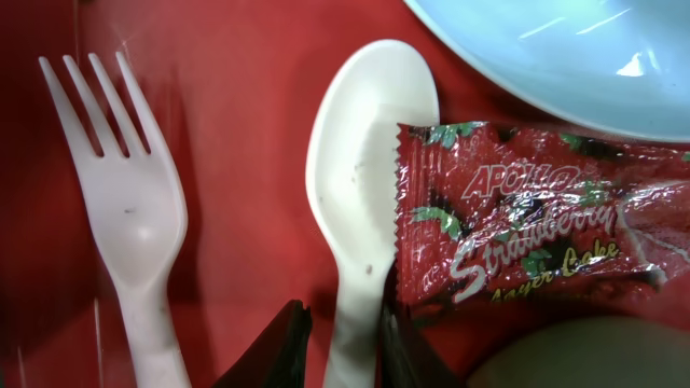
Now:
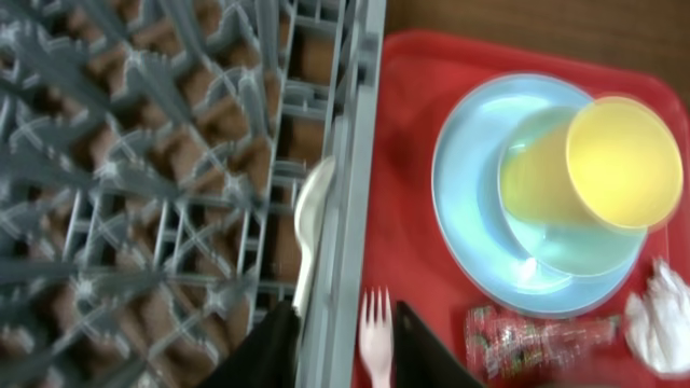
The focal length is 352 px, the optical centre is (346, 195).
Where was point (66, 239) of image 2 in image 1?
out of view
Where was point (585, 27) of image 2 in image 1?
out of view
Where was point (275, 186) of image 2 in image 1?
out of view
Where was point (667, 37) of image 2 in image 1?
out of view
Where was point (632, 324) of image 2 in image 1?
out of view
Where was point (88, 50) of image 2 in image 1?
out of view
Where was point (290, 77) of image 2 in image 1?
out of view
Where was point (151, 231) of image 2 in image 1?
out of view
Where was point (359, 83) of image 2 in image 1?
out of view
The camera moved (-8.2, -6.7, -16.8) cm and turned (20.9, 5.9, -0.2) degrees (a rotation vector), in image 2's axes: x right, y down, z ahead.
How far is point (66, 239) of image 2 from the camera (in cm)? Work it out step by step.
In image 1: out of view, so can't triangulate
Depth by eye ≈ 21.2 cm
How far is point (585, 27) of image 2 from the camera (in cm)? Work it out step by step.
In image 1: out of view, so can't triangulate
Depth by eye ≈ 32.6 cm
